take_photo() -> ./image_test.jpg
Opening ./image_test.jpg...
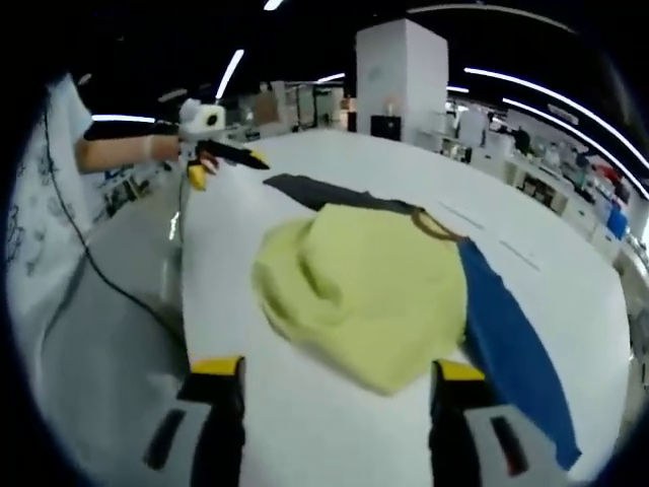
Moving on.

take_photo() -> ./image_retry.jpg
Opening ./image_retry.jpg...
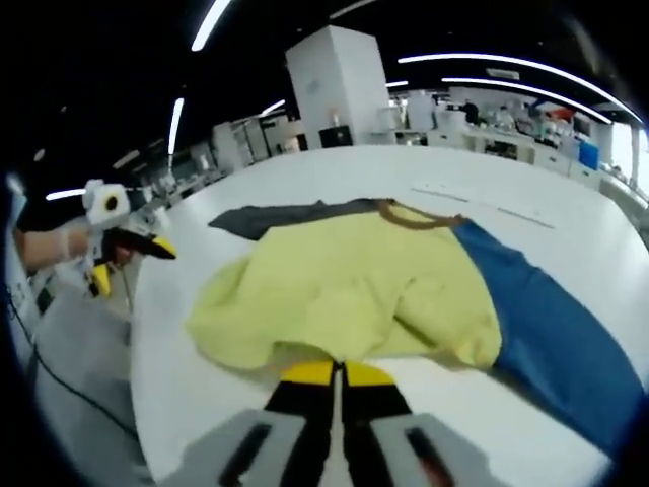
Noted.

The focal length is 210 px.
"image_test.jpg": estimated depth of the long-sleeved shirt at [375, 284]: 28 cm
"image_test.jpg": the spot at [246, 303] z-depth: 26 cm
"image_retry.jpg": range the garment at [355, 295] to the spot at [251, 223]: 33 cm
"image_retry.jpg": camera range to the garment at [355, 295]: 16 cm
